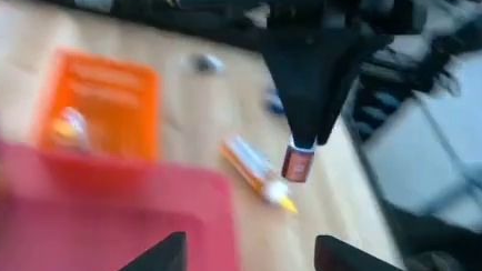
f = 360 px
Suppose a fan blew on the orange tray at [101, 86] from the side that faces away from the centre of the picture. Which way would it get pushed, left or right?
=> right
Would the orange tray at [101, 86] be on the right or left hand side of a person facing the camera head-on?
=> right
